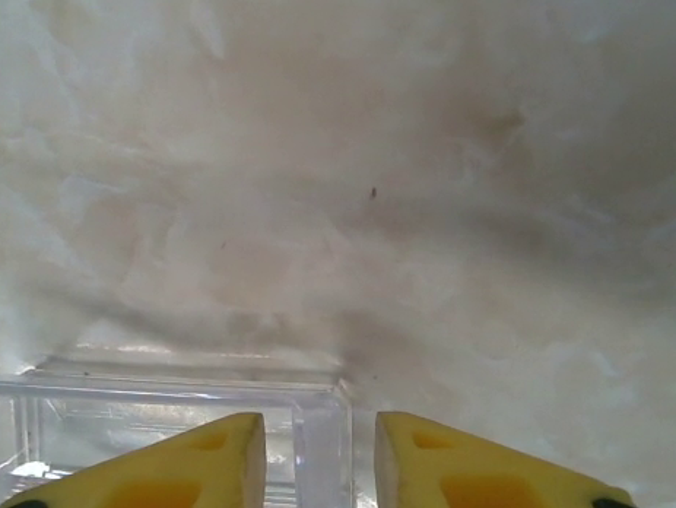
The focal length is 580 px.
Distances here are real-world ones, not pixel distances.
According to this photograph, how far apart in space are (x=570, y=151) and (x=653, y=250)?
34 millimetres

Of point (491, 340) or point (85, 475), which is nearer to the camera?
point (85, 475)

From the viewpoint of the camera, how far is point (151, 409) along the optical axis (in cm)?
17.7

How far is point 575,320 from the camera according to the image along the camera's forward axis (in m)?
0.158

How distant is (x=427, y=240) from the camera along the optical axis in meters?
0.161

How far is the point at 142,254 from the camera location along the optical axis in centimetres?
17.2

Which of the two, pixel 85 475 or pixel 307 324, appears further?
pixel 307 324

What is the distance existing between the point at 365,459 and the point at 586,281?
0.261ft

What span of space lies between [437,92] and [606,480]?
4.57 inches

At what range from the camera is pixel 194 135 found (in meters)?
0.166

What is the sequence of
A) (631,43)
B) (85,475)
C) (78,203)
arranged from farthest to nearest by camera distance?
1. (78,203)
2. (631,43)
3. (85,475)

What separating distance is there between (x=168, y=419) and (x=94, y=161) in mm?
82

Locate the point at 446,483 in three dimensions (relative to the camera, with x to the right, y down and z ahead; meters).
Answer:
(0.013, 0.028, 0.071)

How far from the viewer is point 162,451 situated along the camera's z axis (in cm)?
7.6

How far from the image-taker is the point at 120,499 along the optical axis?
2.75 inches

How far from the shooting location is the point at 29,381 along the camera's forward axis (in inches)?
7.14

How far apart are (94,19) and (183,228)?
0.225ft

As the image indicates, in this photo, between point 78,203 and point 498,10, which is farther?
point 78,203

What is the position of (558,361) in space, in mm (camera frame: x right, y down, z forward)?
(60, 29, 160)

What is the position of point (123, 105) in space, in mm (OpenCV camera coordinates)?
(-64, -44, 168)

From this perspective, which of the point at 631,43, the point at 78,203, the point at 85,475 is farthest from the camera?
the point at 78,203

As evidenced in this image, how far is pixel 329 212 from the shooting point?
0.536ft

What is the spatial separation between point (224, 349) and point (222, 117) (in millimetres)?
69
